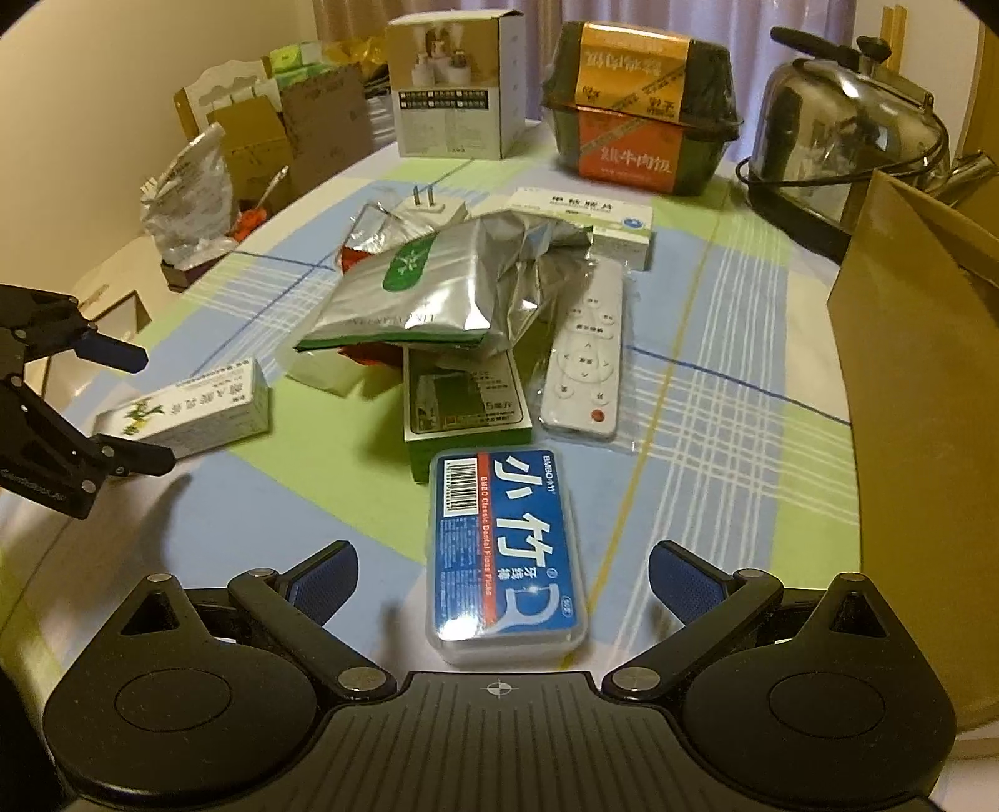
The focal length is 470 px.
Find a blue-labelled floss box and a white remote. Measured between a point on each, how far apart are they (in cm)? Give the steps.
Blue-labelled floss box: at (509, 550), depth: about 16.3 cm
White remote: at (587, 349), depth: about 25.5 cm
Offset in the image plane: about 9.9 cm
Depth offset = 25.5 - 16.3 = 9.2 cm
Distance = sqrt(offset in the image plane^2 + depth offset^2) = sqrt(9.9^2 + 9.2^2) = 13.5 cm
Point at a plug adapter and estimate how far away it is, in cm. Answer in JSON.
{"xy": [431, 207], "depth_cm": 34.0}
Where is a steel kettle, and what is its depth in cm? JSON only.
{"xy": [842, 130], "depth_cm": 27.5}
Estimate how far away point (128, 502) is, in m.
0.210
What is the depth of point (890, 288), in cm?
19.2
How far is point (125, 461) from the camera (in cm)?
17.2
